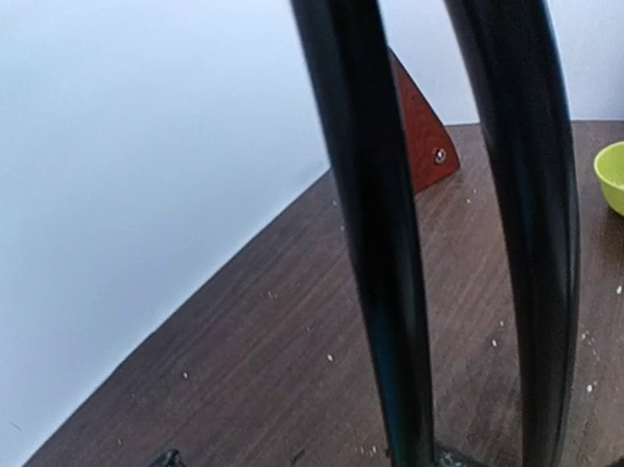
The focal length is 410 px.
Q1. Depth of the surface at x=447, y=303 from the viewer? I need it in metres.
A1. 0.369 m

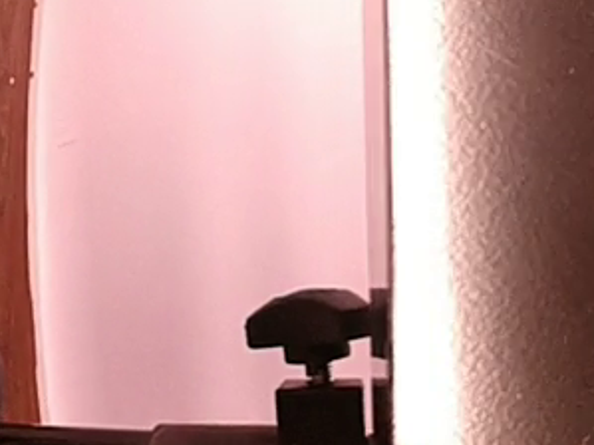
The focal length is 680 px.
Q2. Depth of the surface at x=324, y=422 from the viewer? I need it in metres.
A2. 0.131 m

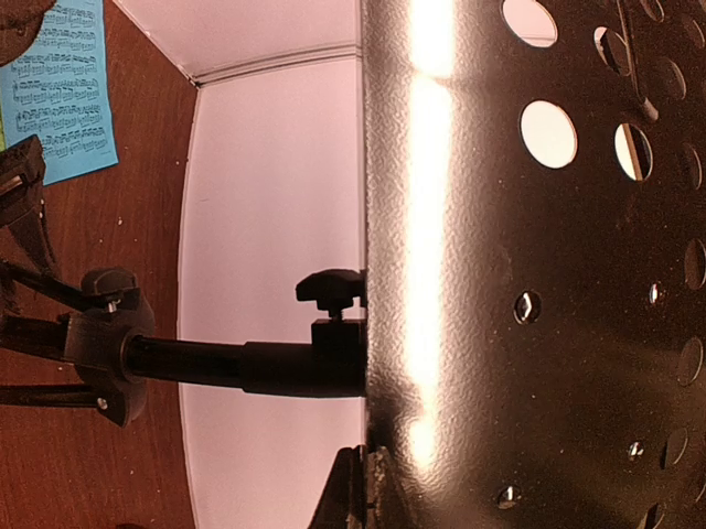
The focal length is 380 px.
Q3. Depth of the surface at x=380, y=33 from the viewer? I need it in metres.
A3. 0.094 m

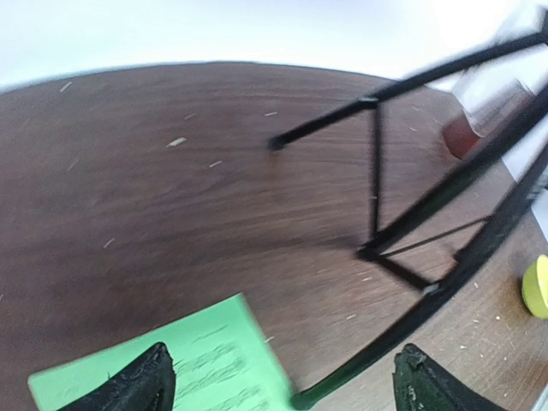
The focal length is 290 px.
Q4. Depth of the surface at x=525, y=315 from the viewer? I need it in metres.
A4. 0.348 m

